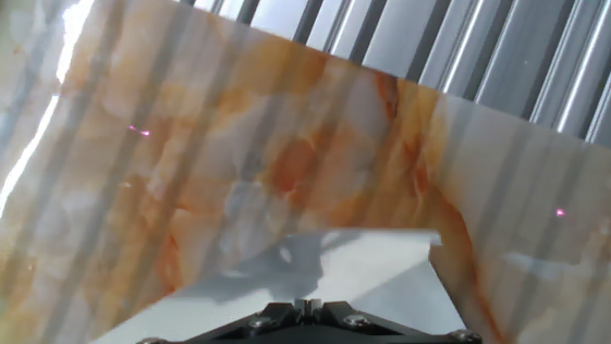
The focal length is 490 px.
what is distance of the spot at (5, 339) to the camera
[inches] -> 12.9 inches or so.
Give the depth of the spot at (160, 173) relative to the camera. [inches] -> That's 13.0 inches.
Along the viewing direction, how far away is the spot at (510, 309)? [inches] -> Approximately 12.5 inches.
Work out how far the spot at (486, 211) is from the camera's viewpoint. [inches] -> Depth: 12.7 inches.
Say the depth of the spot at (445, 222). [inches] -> Estimated at 12.7 inches.
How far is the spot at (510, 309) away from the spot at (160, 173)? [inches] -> Roughly 9.7 inches.
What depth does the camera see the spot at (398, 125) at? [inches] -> It's roughly 12.8 inches from the lens.
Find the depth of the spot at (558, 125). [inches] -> Estimated at 12.8 inches.
